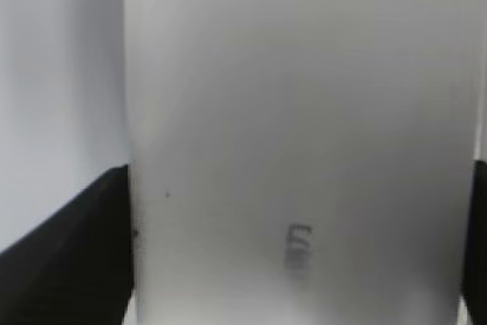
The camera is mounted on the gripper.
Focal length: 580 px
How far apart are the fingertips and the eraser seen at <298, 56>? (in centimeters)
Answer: 4 centimeters
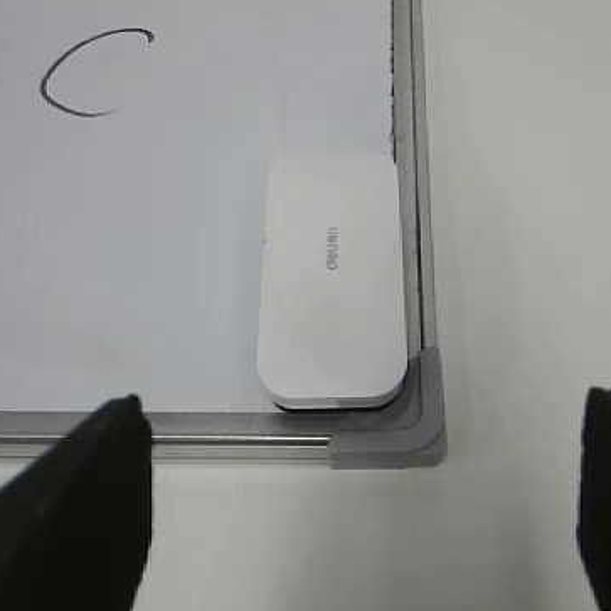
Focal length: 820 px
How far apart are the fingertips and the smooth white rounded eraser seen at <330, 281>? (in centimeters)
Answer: 23 centimeters
